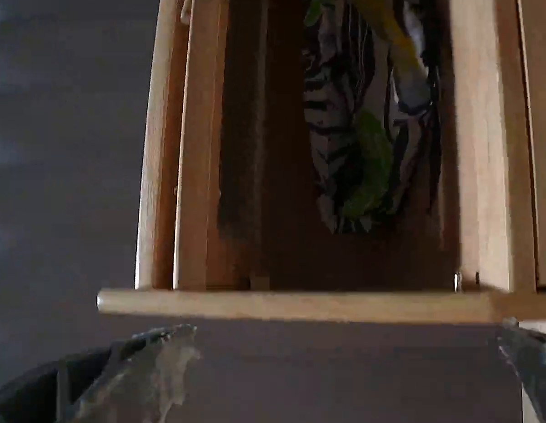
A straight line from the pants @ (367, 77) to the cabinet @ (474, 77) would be 14.9cm long.
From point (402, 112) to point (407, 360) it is 76.6cm.
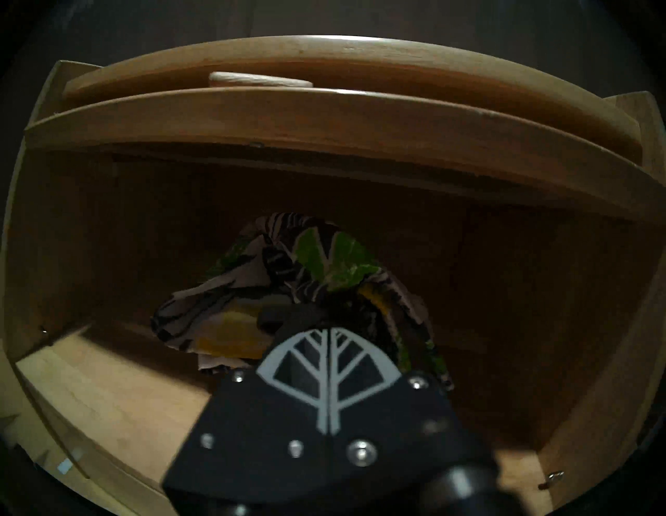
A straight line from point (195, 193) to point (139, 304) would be 16.7cm long.
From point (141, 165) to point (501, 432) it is 38.6cm.
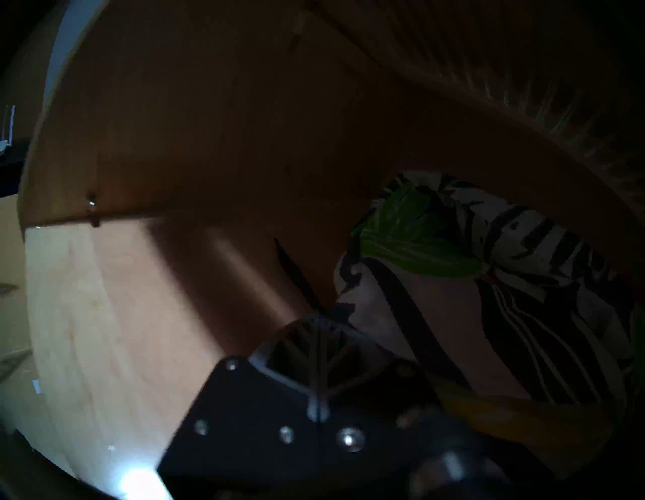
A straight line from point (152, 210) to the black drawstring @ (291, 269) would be 9.1cm long.
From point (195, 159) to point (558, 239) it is 22.5cm.
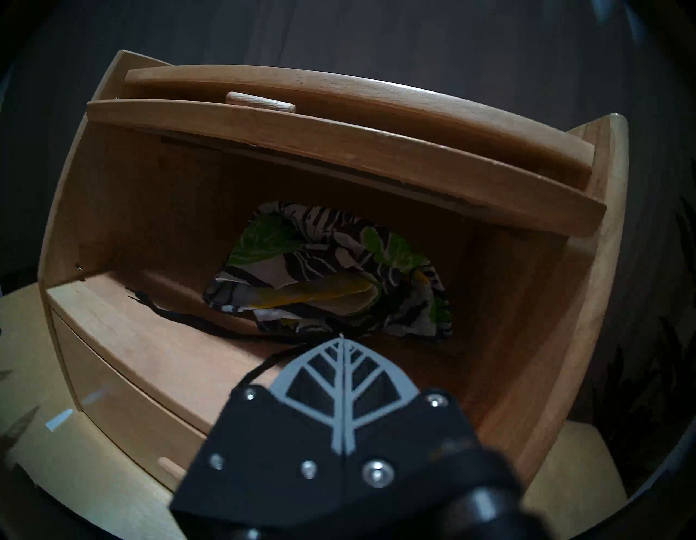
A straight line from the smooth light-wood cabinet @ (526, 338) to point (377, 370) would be 12.9cm long.
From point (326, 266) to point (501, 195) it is 17.0cm.
